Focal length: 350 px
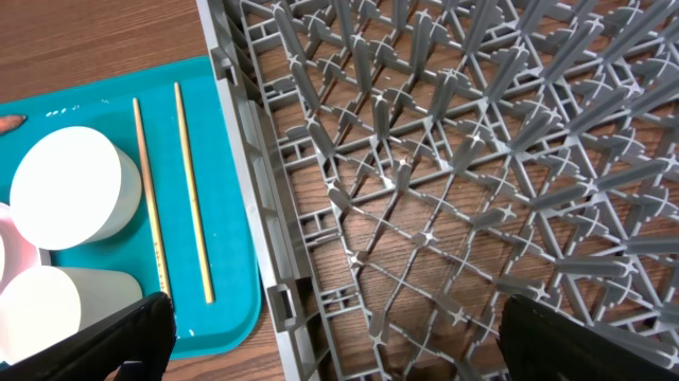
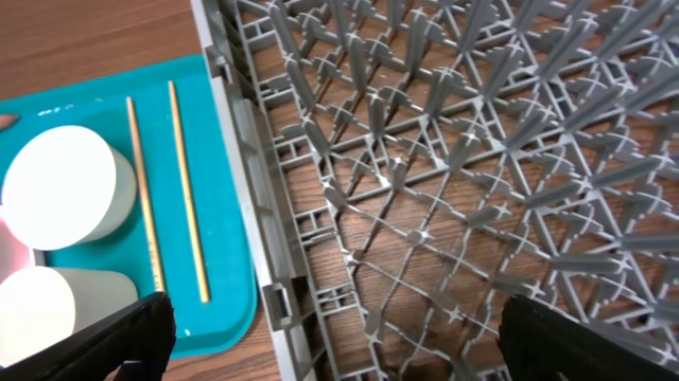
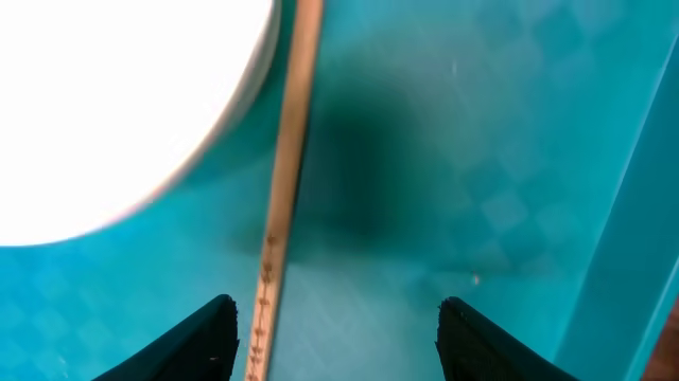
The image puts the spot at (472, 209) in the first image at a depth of 30.7 cm.
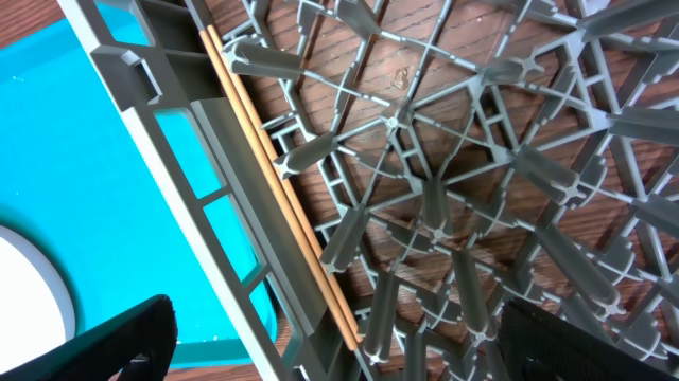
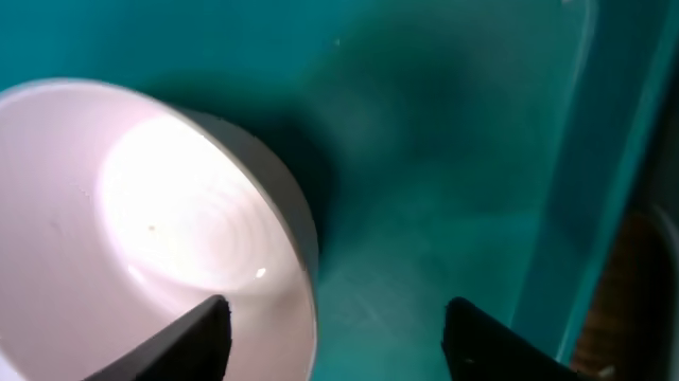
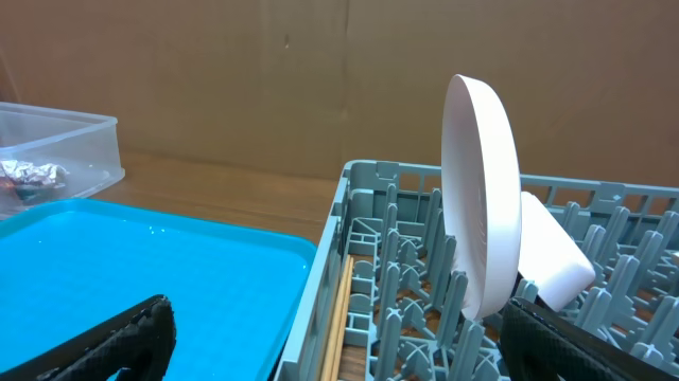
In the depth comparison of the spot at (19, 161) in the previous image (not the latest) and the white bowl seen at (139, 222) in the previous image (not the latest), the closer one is the spot at (19, 161) in the previous image (not the latest).
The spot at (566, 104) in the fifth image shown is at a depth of 10.2 cm.
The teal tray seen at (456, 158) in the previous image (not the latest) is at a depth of 11.3 cm.
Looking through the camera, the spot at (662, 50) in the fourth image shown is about 16.8 cm away.
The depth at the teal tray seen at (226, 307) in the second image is 32.4 cm.
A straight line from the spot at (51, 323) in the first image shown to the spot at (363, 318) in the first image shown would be 24.6 cm long.
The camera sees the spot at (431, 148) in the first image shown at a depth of 30.5 cm.
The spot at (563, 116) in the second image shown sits 30.5 cm from the camera.
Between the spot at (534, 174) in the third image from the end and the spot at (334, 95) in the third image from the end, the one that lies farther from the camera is the spot at (334, 95) in the third image from the end.
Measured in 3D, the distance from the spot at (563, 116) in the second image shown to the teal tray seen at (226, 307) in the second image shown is 35.5 cm.
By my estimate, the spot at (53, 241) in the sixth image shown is 42.5 cm from the camera.
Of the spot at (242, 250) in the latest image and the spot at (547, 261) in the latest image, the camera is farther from the spot at (242, 250) in the latest image.
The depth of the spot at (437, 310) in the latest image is 33.6 cm.
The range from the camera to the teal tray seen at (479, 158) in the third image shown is 10.5 cm.
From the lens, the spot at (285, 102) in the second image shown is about 35.4 cm away.
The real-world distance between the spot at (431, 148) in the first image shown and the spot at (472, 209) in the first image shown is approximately 6.6 cm.
